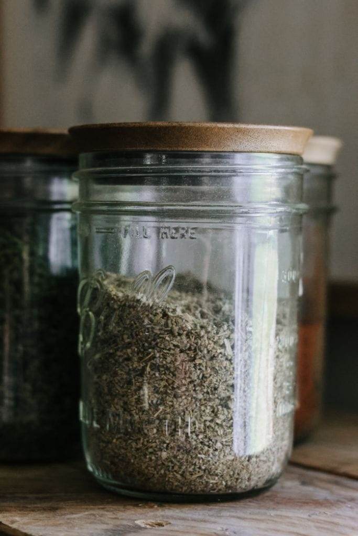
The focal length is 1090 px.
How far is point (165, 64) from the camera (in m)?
0.589
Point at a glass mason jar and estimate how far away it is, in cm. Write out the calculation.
Pixel: (187, 305)
Opposite edges: (185, 498), (191, 126)
Size in pixels = √((191 - 185)² + (498 - 126)²) = 372 px
Real size ≈ 13.8 cm
Distance from the camera = focal length × real size / size in pixels = 1090 × 13.8 / 372 = 40.4 cm
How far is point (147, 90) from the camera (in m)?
0.598
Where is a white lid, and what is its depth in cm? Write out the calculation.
Pixel: (322, 150)
Opposite edges: (303, 156), (342, 143)
Size in pixels = √((342 - 303)² + (156 - 143)²) = 41 px
Real size ≈ 1.8 cm
Distance from the camera = focal length × real size / size in pixels = 1090 × 1.8 / 41 = 47.9 cm
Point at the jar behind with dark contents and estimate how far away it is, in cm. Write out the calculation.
Pixel: (314, 282)
Opposite edges: (303, 438), (322, 136)
Size in pixels = √((322 - 303)² + (438 - 136)²) = 303 px
Real size ≈ 13.9 cm
Distance from the camera = focal length × real size / size in pixels = 1090 × 13.9 / 303 = 50.0 cm
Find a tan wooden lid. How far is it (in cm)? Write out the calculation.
Pixel: (192, 137)
Opposite edges: (71, 135), (307, 139)
Size in pixels = √((307 - 71)² + (139 - 135)²) = 236 px
Real size ≈ 8.6 cm
Distance from the camera = focal length × real size / size in pixels = 1090 × 8.6 / 236 = 39.7 cm
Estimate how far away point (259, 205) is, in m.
0.408
